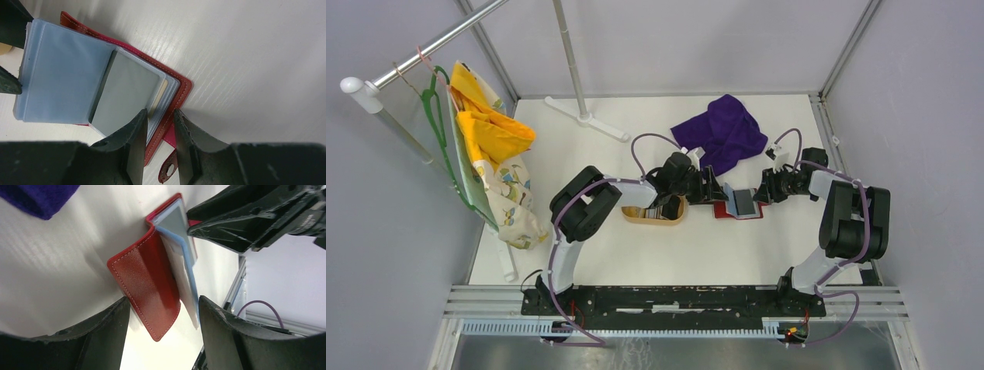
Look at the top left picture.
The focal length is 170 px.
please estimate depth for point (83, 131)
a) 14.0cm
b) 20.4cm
b
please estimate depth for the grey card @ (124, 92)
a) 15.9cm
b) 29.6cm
a
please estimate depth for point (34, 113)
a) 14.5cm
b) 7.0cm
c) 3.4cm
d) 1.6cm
a
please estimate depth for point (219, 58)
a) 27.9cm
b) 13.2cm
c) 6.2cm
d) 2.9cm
b
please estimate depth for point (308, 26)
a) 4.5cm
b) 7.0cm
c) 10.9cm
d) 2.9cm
c
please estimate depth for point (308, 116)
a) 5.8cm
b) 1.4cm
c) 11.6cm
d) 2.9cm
c
